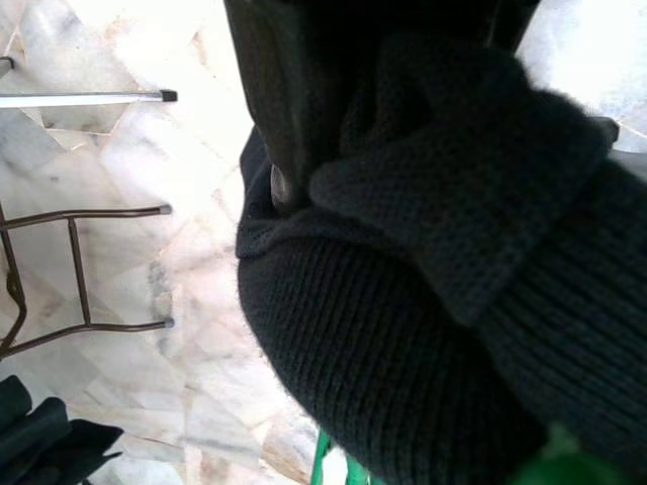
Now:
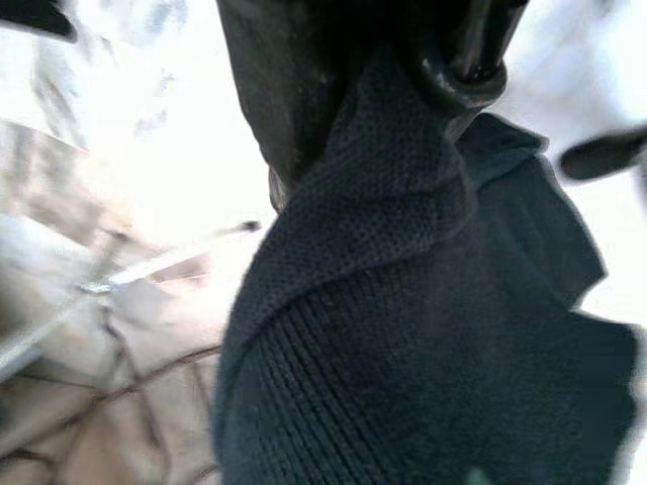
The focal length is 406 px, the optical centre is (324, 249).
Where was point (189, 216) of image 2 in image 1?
[99, 64]
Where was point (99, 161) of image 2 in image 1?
out of view
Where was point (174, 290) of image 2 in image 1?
[66, 142]
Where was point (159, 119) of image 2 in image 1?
out of view
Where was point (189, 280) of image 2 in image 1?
[86, 135]
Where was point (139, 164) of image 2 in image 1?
out of view
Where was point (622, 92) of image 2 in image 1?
[536, 77]
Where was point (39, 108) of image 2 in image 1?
out of view
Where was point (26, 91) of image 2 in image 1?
out of view
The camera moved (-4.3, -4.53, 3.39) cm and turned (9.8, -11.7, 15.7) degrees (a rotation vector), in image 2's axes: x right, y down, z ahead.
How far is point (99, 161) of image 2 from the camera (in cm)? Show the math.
Same point in image 1: out of view, so can't triangulate
Estimated depth ≈ 102.8 cm
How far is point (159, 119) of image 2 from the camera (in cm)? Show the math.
Same point in image 1: out of view, so can't triangulate
Estimated depth ≈ 92.8 cm
